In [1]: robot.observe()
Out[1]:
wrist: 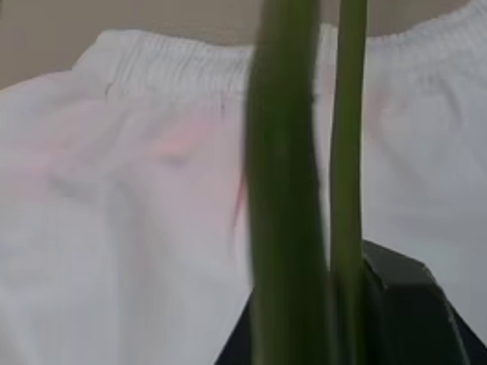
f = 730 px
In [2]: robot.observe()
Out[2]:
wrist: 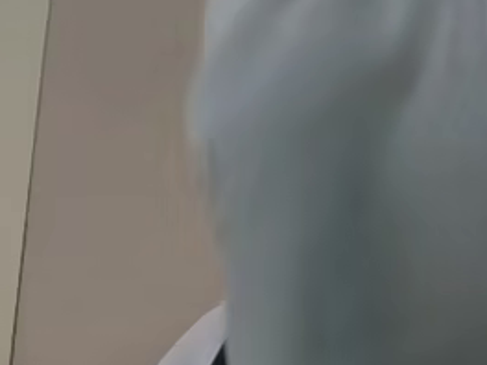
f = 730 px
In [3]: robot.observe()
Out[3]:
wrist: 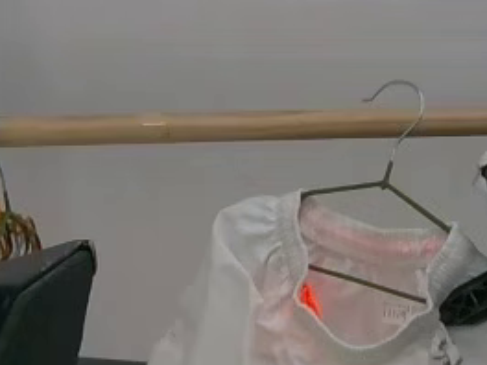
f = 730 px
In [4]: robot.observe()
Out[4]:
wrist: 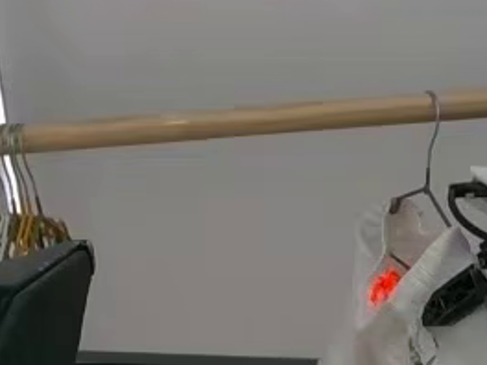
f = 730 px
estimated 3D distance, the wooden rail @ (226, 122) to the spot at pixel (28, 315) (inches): 26
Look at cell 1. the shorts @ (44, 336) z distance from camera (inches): 11
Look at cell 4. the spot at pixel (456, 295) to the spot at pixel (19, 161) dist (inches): 17
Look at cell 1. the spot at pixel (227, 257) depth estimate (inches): 10
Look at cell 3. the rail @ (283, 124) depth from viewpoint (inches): 27
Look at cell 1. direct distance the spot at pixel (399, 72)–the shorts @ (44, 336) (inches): 6
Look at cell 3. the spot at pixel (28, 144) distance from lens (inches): 28
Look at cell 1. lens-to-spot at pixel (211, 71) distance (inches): 12
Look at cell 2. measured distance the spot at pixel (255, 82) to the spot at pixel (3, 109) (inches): 12
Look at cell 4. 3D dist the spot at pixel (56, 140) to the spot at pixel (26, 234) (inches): 4
